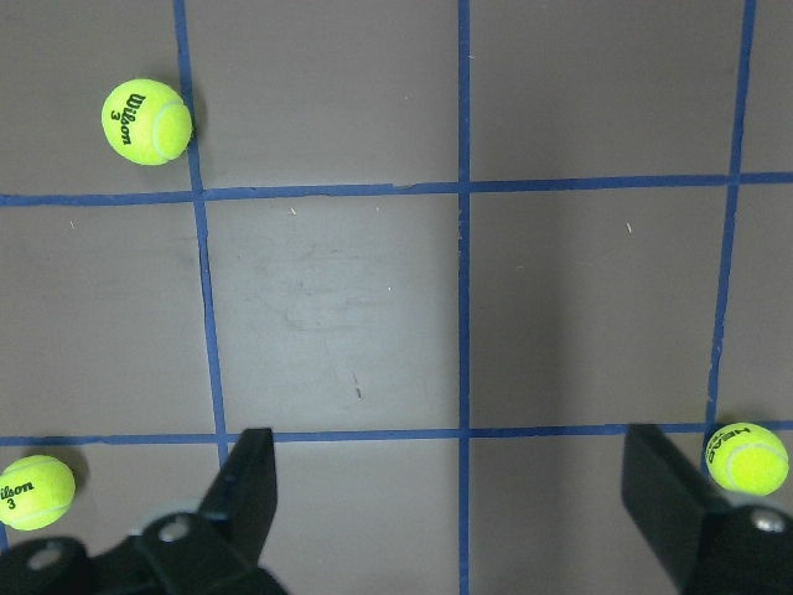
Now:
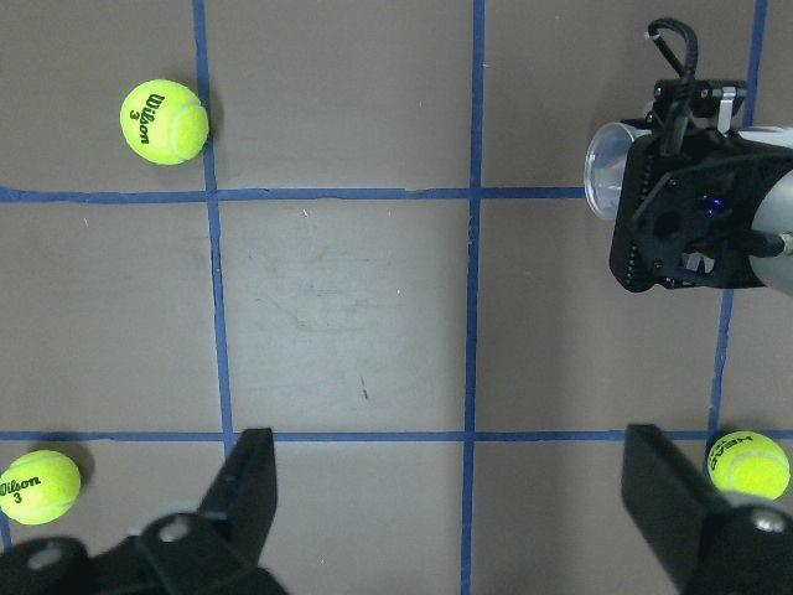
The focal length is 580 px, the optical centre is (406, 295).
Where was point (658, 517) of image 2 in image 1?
on the gripper
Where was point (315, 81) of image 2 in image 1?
[299, 76]
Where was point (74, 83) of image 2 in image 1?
[56, 85]
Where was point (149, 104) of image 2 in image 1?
[129, 104]
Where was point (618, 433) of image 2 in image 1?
[615, 427]
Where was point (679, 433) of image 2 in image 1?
[677, 425]
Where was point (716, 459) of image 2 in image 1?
[714, 451]
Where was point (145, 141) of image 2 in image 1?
[127, 142]
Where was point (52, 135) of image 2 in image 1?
[35, 138]
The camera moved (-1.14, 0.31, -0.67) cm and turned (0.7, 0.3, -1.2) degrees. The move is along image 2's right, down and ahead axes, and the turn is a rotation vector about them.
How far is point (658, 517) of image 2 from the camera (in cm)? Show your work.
Match in image 1: it moves with the camera, so can't triangulate
Depth ~ 12.3 cm
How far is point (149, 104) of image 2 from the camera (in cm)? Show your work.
Match in image 1: (129, 104)
Lens distortion: small
Without the rotation = (129, 104) rotated by (-0.7, -0.3, 1.2) degrees = (130, 106)
Disparity in x = 130 - 149 = -19 px
Pixels from centre = 130 - 406 = -276 px
Depth = (focal length * move right - pixels from centre * move ahead) / disparity = (580 * (-1.14) - (-276) * (-0.67)) / (-19) = (-661.2 - 184.92) / (-19) = -846.12 / (-19) = 44.5 cm
